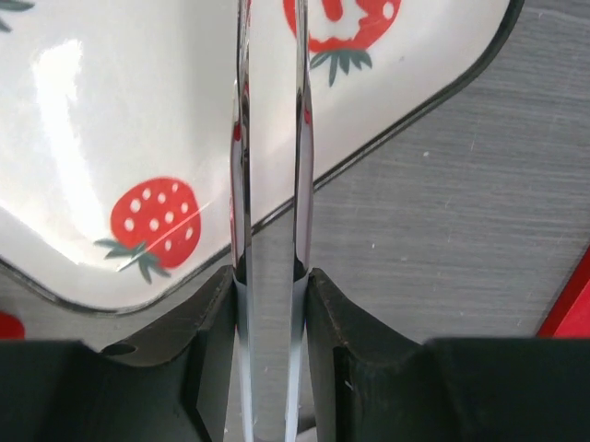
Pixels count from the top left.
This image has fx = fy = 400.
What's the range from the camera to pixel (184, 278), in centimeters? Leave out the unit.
21
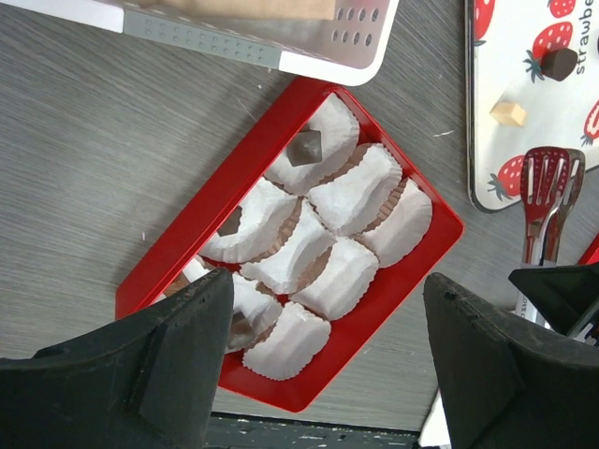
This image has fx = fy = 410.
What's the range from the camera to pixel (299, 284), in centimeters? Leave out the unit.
39
